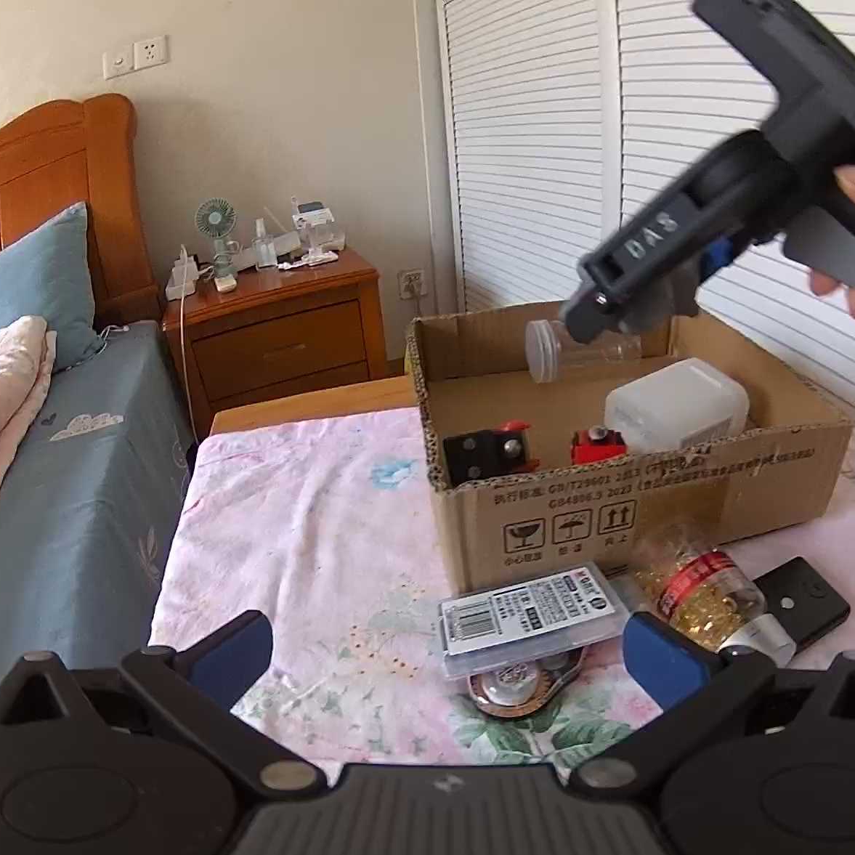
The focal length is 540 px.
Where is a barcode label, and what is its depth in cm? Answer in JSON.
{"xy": [569, 598], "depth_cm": 24.9}
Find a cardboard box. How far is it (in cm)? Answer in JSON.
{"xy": [771, 476], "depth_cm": 26.1}
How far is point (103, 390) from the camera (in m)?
0.781
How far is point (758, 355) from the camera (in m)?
0.340
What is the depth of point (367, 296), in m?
1.111
